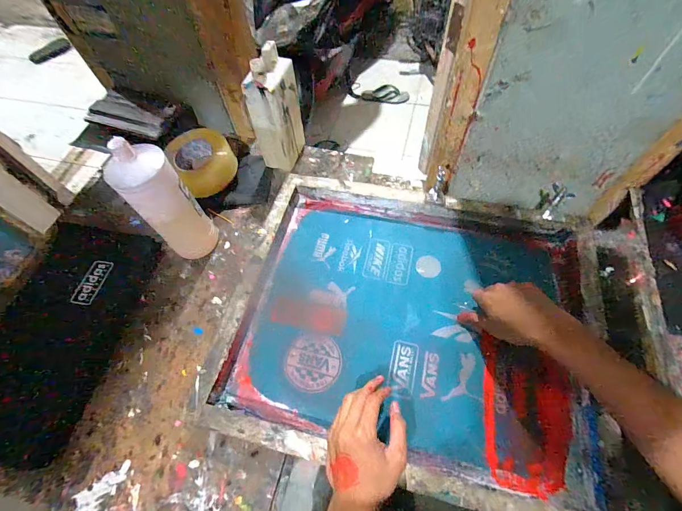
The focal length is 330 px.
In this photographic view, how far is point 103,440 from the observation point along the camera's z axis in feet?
1.50

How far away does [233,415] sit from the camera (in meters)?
0.43

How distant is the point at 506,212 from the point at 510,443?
0.37 m

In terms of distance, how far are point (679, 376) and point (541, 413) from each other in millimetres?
211

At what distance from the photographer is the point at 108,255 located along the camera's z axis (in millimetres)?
584

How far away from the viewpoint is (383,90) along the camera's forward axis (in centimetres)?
173.9

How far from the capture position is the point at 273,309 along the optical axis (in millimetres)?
536

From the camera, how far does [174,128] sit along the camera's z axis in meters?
0.68

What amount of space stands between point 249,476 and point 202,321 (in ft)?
0.79

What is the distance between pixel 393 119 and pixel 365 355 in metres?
1.38

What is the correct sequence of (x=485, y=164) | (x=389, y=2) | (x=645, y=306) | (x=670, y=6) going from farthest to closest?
(x=389, y=2) > (x=485, y=164) > (x=645, y=306) > (x=670, y=6)

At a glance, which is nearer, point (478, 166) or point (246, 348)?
point (246, 348)

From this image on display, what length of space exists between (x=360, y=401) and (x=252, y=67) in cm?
52.4

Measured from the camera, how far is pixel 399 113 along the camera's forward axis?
159.7 centimetres

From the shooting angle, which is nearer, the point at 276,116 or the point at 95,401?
the point at 95,401

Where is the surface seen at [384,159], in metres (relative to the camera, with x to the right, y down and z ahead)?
(0.207, -0.457, 1.553)

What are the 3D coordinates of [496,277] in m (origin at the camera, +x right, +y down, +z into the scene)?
(0.256, 0.036, 0.536)

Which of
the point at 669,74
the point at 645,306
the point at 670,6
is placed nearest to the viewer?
the point at 670,6

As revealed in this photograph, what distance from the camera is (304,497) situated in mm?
423

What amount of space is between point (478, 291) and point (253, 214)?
437 mm

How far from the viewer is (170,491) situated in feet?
1.41

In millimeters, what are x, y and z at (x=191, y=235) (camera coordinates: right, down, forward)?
(-254, -33, 552)

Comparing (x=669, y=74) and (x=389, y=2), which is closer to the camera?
(x=669, y=74)
